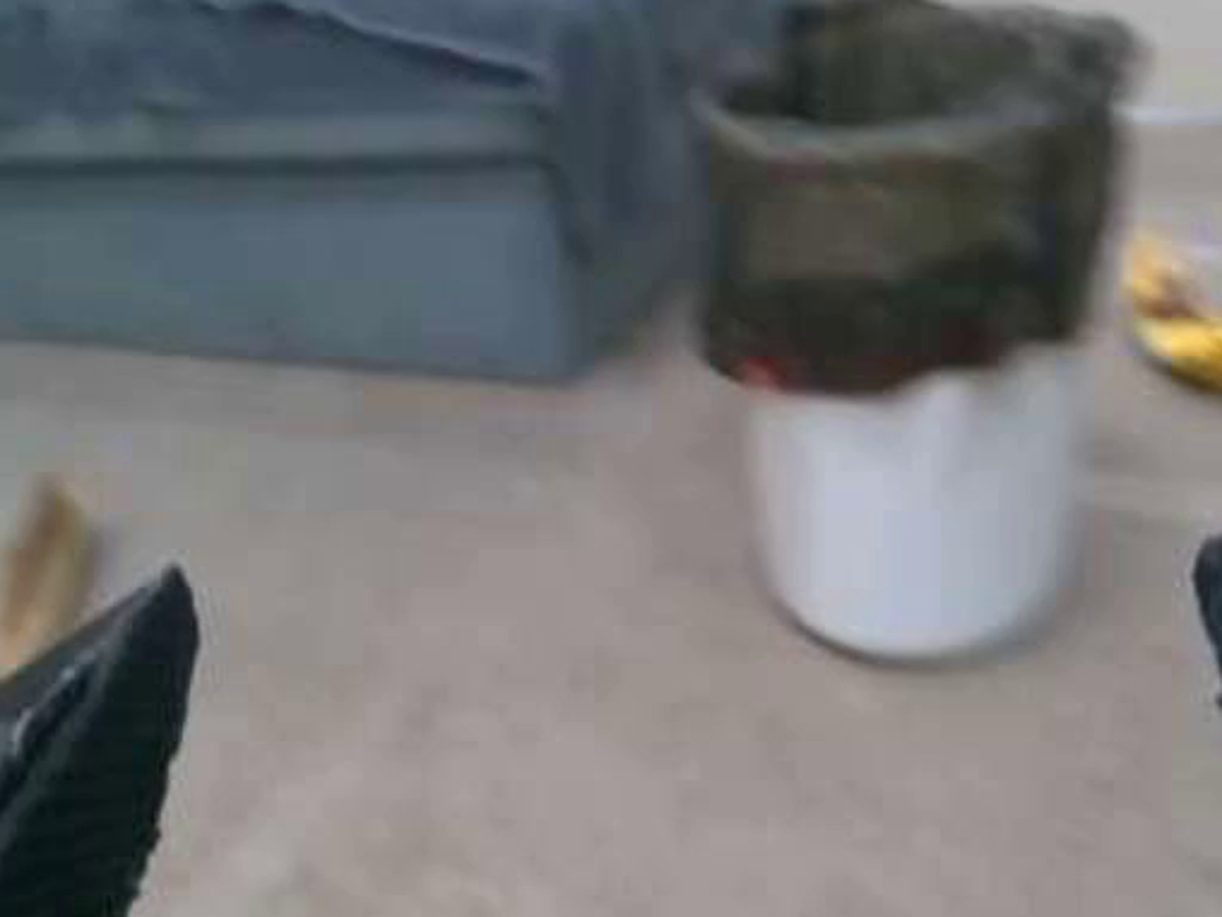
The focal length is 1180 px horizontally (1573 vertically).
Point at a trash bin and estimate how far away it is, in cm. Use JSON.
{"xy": [920, 164], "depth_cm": 61.9}
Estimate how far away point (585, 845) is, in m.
0.621
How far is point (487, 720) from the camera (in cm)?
71.9
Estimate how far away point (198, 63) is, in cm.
116.9
